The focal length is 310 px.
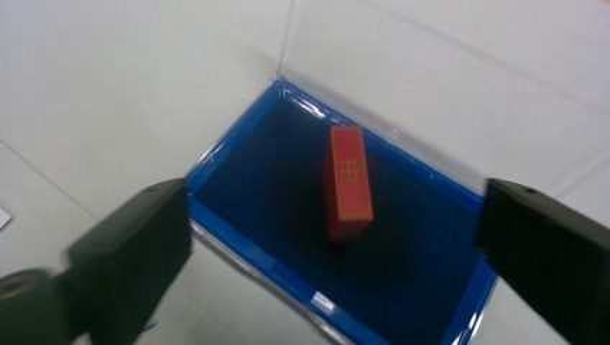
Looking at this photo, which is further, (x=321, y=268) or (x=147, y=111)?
(x=147, y=111)

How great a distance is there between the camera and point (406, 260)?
0.422ft

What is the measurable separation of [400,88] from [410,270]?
0.105m

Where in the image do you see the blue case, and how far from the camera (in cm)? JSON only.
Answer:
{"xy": [462, 302], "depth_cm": 12.3}

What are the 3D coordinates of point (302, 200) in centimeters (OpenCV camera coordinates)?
(0.0, 1.2, 13.8)

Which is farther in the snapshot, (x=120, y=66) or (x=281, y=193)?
(x=120, y=66)

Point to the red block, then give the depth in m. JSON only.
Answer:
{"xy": [348, 181], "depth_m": 0.096}

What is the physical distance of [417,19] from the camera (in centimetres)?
20.4

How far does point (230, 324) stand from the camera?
0.433 feet

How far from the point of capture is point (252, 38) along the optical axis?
0.637 ft

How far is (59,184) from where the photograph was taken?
15.5 centimetres

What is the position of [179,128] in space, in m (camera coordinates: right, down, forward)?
(-0.067, -0.024, 0.168)

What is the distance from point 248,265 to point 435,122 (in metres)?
0.125

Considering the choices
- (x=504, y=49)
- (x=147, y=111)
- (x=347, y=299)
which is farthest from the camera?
(x=504, y=49)

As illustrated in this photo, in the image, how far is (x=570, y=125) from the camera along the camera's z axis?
0.573 feet

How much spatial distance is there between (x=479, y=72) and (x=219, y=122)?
157 millimetres

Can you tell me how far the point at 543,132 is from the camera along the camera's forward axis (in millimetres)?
173

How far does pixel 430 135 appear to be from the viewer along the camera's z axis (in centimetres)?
17.0

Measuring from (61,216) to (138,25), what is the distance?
0.412 ft
